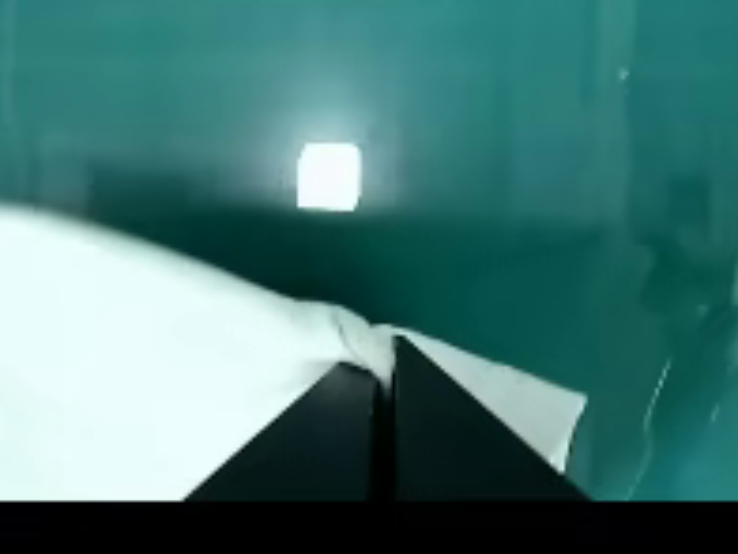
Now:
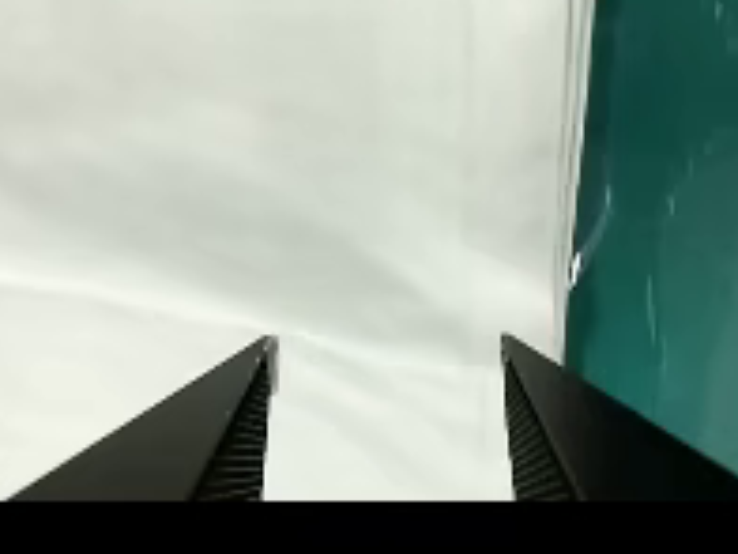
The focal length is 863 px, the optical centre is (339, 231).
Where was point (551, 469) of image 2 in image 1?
on the gripper
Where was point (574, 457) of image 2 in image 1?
on the gripper
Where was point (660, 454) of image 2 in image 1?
on the gripper
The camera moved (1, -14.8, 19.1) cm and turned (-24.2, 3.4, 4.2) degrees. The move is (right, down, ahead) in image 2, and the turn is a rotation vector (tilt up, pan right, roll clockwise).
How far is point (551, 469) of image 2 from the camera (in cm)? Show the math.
Match in image 1: it moves with the camera, so can't triangulate
Estimated depth: about 14.0 cm
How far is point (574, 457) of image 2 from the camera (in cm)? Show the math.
Match in image 1: it moves with the camera, so can't triangulate
Estimated depth: about 12.9 cm
